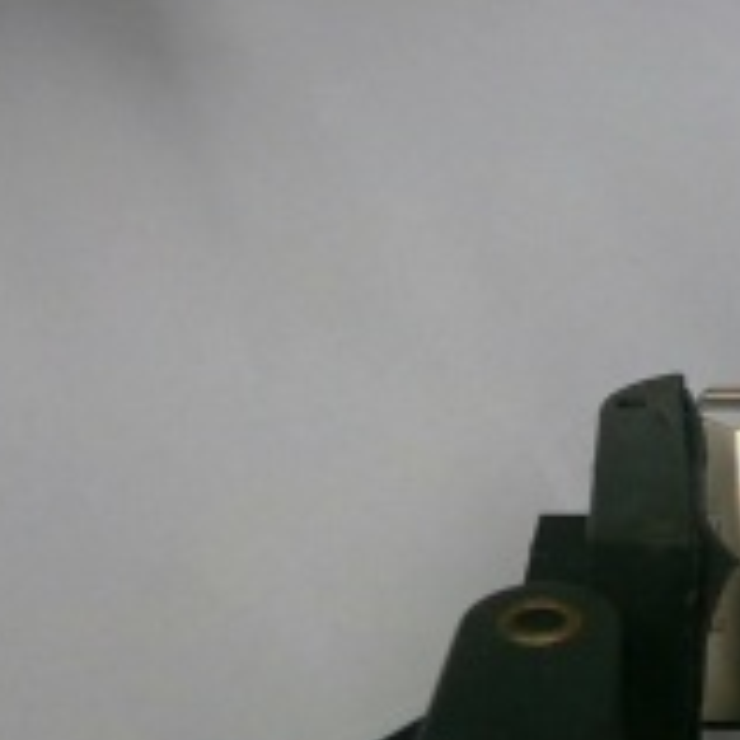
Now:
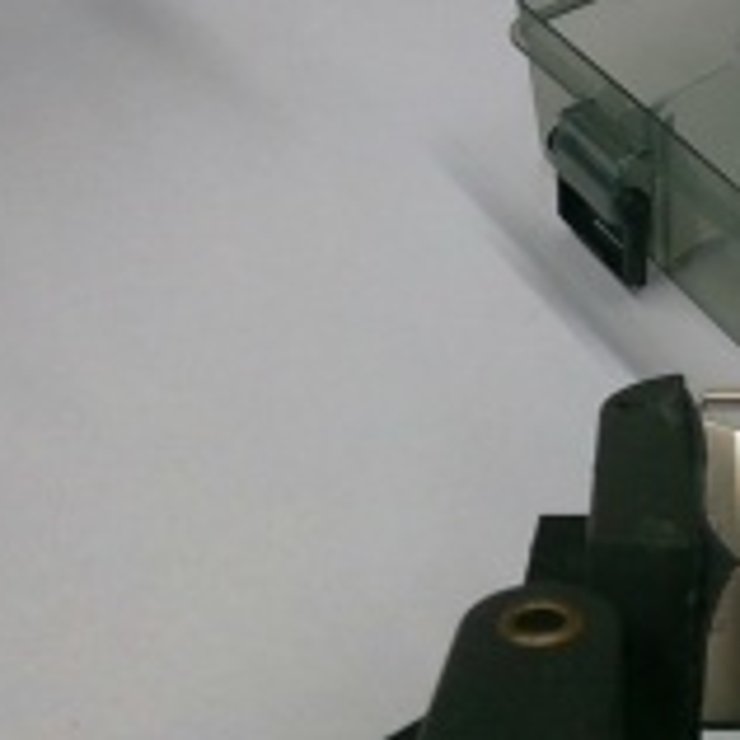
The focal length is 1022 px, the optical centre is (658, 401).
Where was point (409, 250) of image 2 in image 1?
out of view
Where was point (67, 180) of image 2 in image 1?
[404, 36]
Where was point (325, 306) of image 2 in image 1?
out of view
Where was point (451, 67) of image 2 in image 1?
out of view
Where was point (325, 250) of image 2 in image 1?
out of view
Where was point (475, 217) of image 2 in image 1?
out of view
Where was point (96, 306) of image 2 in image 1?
[445, 208]
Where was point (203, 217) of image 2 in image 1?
[578, 105]
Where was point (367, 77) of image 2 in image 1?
out of view
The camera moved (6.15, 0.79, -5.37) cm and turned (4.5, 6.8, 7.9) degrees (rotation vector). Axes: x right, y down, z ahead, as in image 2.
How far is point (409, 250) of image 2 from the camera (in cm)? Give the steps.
Match in image 1: out of view, so can't triangulate
Estimated depth ≈ 22.1 cm
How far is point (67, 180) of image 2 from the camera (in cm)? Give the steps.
Match in image 1: (404, 36)
Lens distortion: small
Corrected for the turn = (404, 36) rotated by (-4.5, -6.8, -7.9) degrees = (235, 158)
Parallax in x = 235 − 67 = 168 px
Pixels from centre = 235 − 658 = -423 px
Depth = (focal length × move right − pixels from centre × move ahead) ÷ parallax = (1022 × 6.15 − (-423) × (-5.37)) ÷ 168 = (6285.3 − 2271.51) ÷ 168 = 4013.79 ÷ 168 = 23.9 cm
